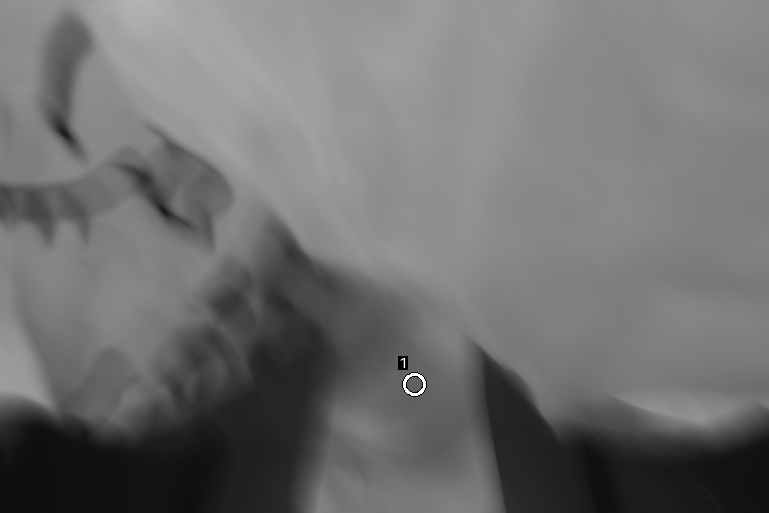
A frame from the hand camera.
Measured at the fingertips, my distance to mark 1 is 0.037 m.
